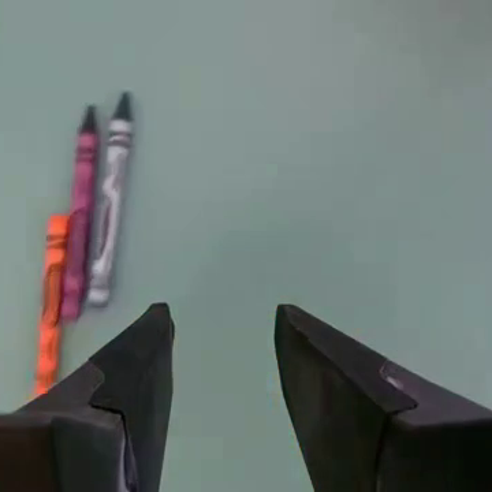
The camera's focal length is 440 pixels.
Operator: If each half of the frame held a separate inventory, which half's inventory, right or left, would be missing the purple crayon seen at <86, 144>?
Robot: right
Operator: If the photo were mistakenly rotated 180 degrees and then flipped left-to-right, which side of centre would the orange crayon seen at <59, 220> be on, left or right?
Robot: left
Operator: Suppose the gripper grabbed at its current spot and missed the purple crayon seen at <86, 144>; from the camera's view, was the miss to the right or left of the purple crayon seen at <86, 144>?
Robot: right
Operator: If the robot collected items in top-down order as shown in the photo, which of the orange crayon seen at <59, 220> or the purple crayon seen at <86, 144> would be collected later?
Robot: the orange crayon
